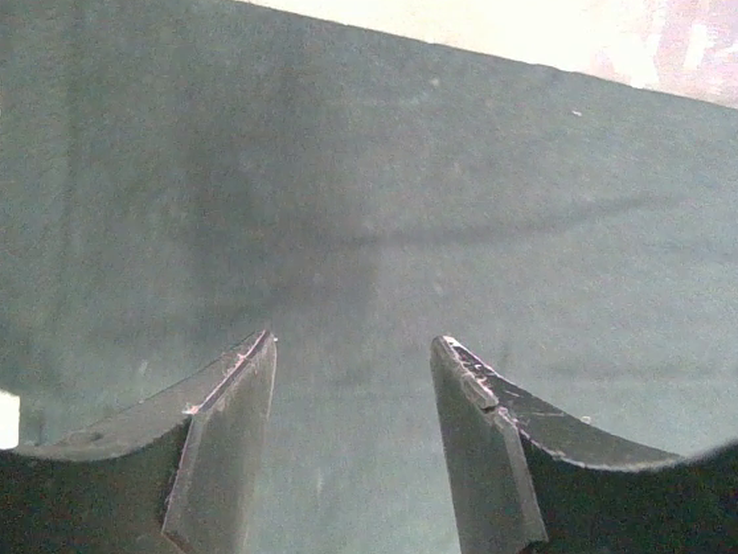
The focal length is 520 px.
the point at column 282, row 487 depth ... 196 mm.
Euclidean the point at column 119, row 152–the point at column 44, row 28 ... 38 mm.
the point at column 417, row 233 vs the point at column 44, row 28 closest ... The point at column 44, row 28.
the point at column 119, row 152 distance from lens ... 155 mm.
the point at column 581, row 549 or the point at column 556, row 296 farther away ... The point at column 556, row 296.
